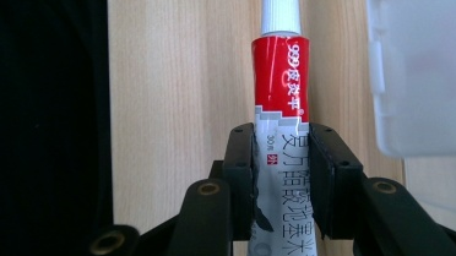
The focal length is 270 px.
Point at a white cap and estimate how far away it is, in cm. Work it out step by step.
Pixel: (280, 4)
Edges: (262, 11), (298, 11)
Span in pixels = 298 - 262 = 36 px
Actual span ≈ 1.3 cm
Depth = focal length × actual span / span in pixels = 270 × 1.3 / 36 = 9.8 cm
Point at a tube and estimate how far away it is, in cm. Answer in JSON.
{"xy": [282, 251], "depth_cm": 9.1}
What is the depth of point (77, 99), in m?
0.181
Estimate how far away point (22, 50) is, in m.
0.175
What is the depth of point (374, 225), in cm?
6.1
